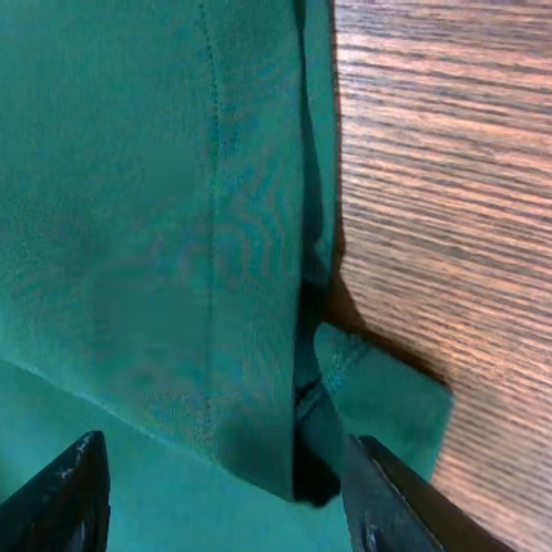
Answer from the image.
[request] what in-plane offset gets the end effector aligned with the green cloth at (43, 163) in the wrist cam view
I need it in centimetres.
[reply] Left: 5.1 centimetres, up: 4.4 centimetres
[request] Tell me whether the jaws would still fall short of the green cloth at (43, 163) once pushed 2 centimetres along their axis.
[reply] Yes
